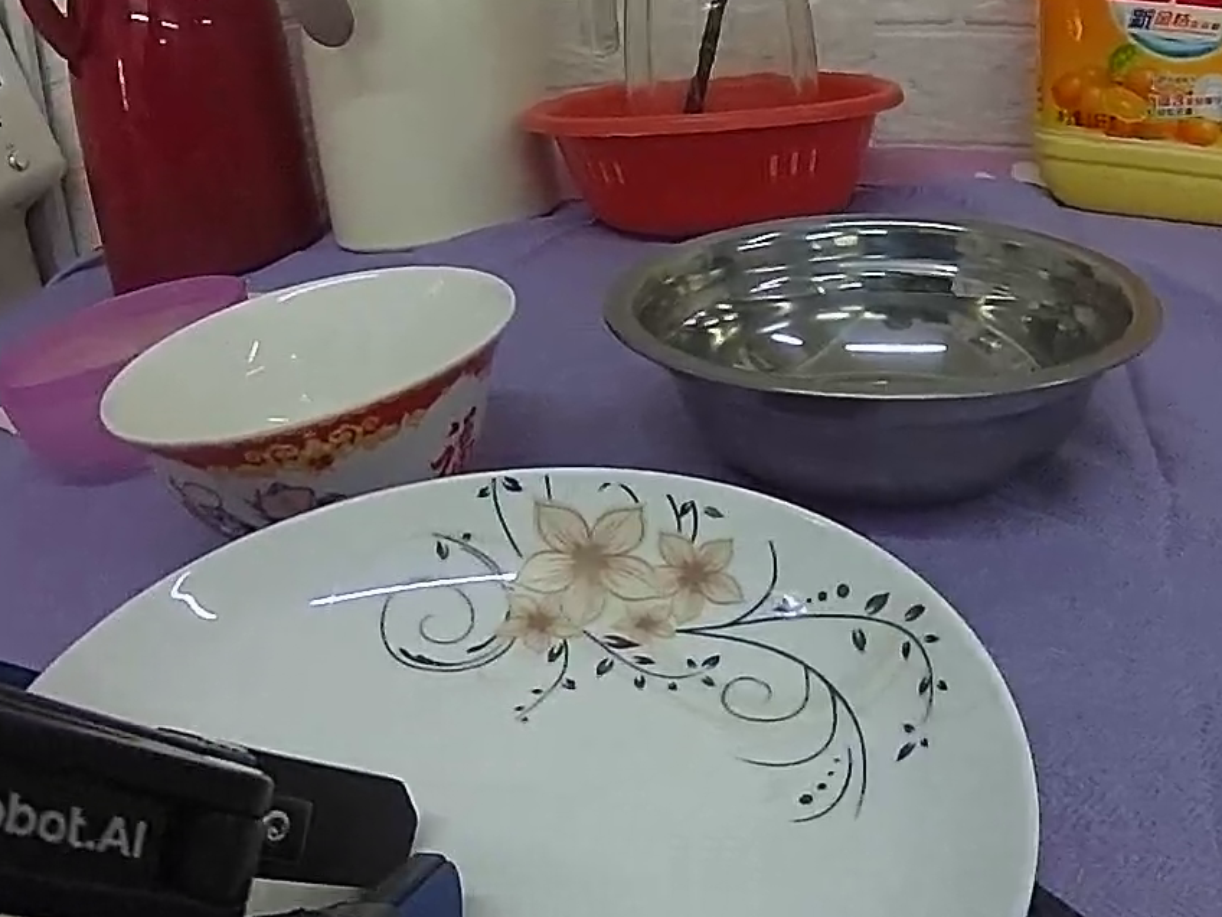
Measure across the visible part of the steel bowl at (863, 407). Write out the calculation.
True size ≈ 10.8 cm
Opposite edges: (630, 348), (1106, 370)
Size in the image = √((1106 − 630)² + (370 − 348)²) = 477 px
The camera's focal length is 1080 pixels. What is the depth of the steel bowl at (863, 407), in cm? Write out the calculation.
Distance = focal length × true size / size in the image = 1080 × 10.8 / 477 = 24.5 cm
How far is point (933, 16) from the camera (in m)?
0.547
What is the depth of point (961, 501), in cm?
26.4
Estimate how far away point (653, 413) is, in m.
0.319
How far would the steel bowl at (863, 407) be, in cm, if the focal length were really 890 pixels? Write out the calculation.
Distance = focal length × true size / size in the image = 890 × 10.8 / 477 = 20.2 cm
